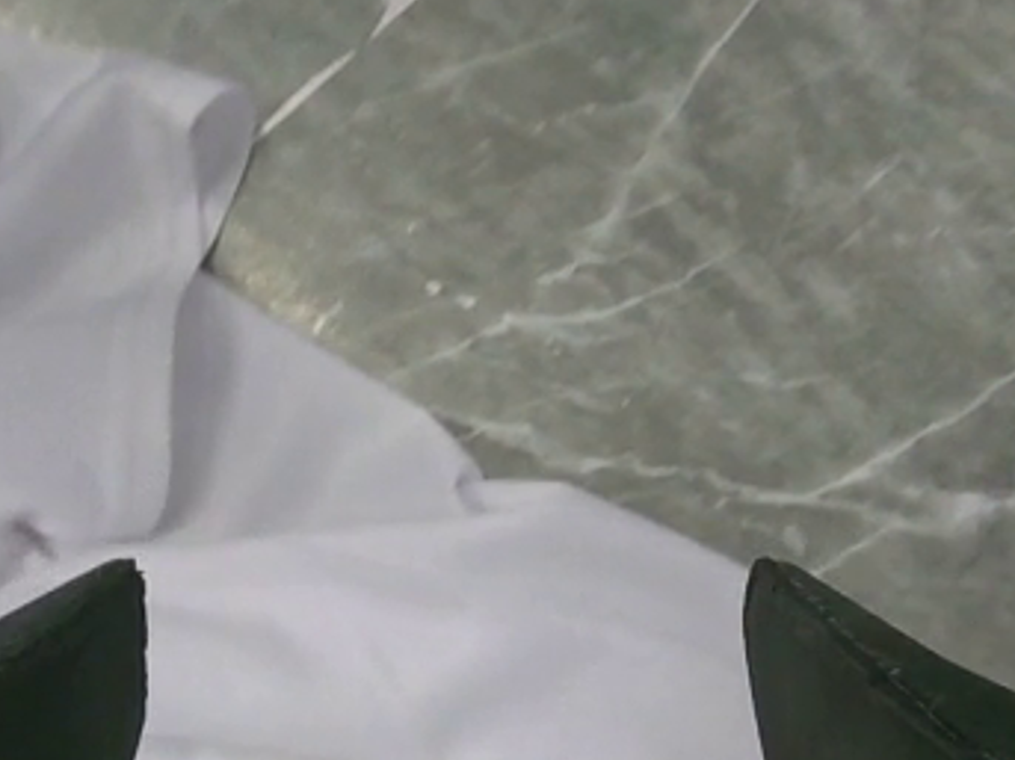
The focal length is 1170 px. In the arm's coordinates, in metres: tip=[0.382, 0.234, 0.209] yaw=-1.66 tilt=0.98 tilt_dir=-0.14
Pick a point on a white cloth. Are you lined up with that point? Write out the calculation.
White cloth: at (315, 643)
Spot straight below the gripper: (421, 576)
Error right in the image ≈ -0.029 m
Error up in the image ≈ -0.018 m
Image right, in the arm's axes = (cos(yaw), sin(yaw)) = (cos(-1.66), sin(-1.66)) = (-0.089, -0.996)
Image up, in the arm's axes = (-sin(yaw), cos(yaw)) = (0.996, -0.089)
Move = error right · image right + error up · image up = -0.029 · (-0.089, -0.996) + (-0.018) · (0.996, -0.089) = (-0.015, 0.030) m
Goal = tip + move = (0.382, 0.234) + (-0.015, 0.030) = (0.367, 0.264) m
Length of the move = √((-0.015)² + 0.030²) = 0.034 m
Lined up (within 0.02 m)? 0.034 ≥ 0.02, so no
